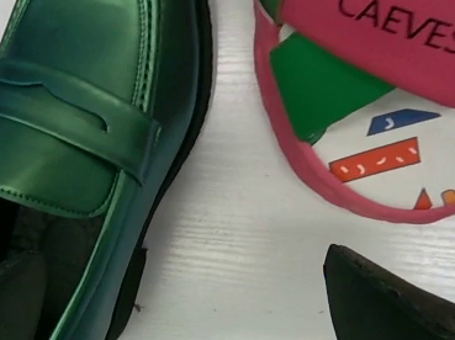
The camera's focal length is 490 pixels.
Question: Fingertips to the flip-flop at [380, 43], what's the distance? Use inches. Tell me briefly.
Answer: My estimate: 4.3 inches.

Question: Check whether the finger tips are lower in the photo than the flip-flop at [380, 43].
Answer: Yes.

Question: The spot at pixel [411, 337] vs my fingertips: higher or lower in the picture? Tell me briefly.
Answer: The spot at pixel [411, 337] is lower in the picture.

